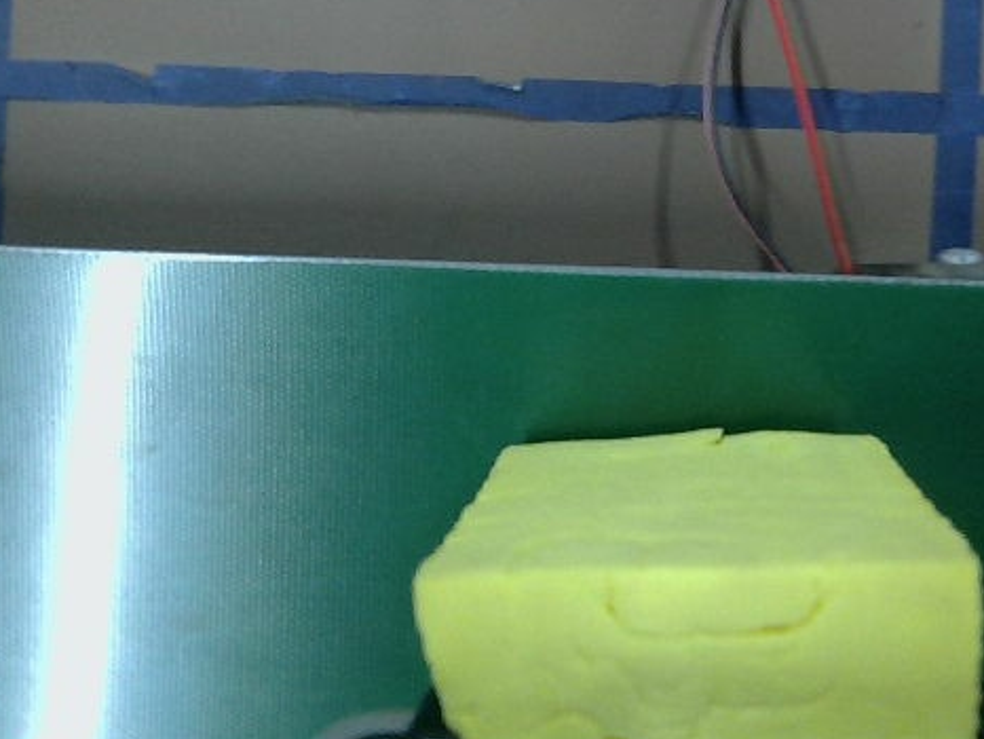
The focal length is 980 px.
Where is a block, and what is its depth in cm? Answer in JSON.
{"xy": [704, 609], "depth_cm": 11.2}
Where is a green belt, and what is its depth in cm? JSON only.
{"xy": [575, 395], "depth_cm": 16.8}
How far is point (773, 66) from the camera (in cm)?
24.1
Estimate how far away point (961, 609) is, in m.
0.11
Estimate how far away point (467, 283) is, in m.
0.17
